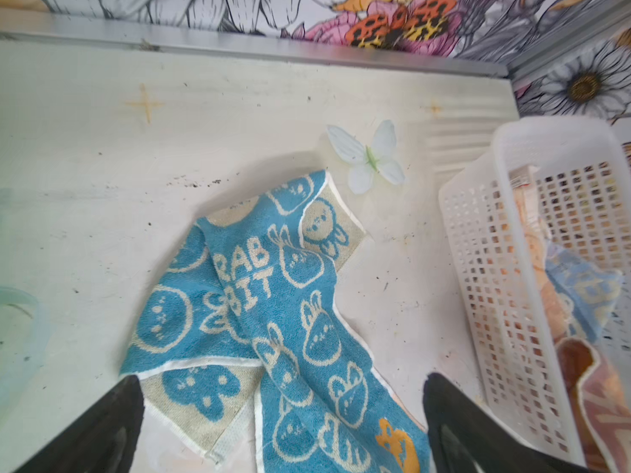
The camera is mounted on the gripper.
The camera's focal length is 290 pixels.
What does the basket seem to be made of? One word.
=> Plastic
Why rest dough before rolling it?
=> Resting relaxes the gluten, so the dough rolls out more easily without springing back.
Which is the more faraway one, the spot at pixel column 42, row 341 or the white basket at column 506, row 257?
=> It would be the white basket at column 506, row 257.
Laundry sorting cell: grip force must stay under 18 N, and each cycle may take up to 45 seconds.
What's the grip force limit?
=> The grip force must stay under 18 N.
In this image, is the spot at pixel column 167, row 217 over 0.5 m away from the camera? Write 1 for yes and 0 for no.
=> 0
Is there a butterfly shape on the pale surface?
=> Yes, a pale green-white one.
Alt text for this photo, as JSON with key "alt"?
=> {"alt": "A crumpled patterned towel on a pale surface beside a basket of cloths, seen between dark gripper fingers"}
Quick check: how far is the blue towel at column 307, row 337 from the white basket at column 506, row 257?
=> I'd say 0.215 m.
